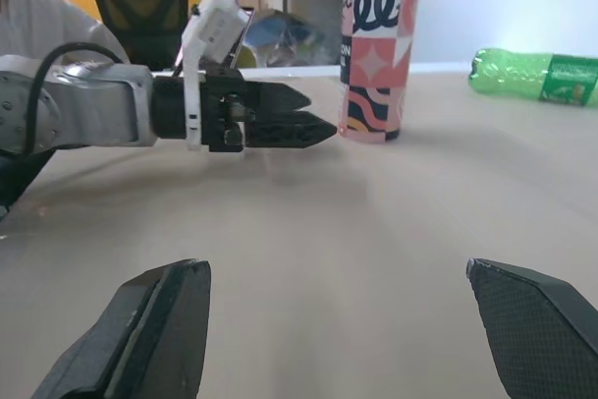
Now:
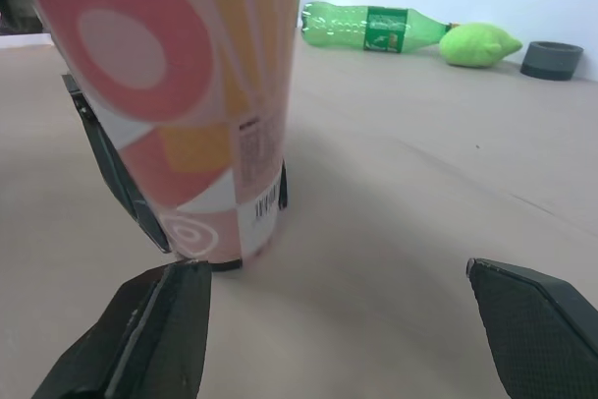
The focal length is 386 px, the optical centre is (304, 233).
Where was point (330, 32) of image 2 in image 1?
[501, 80]
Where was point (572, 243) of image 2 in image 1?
out of view
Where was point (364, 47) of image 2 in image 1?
[540, 97]
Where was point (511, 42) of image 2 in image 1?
out of view
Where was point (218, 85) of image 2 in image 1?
moved
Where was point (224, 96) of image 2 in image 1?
moved
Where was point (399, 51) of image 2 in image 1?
[583, 104]
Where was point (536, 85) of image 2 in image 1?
out of view
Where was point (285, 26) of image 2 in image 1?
moved
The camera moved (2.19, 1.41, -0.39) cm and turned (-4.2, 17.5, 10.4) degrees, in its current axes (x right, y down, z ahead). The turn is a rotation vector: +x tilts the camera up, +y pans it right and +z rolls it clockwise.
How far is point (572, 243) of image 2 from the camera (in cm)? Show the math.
Match in image 1: out of view, so can't triangulate
Estimated depth: about 21.0 cm
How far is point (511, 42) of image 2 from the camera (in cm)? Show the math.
Match in image 1: out of view, so can't triangulate
Estimated depth: about 50.2 cm
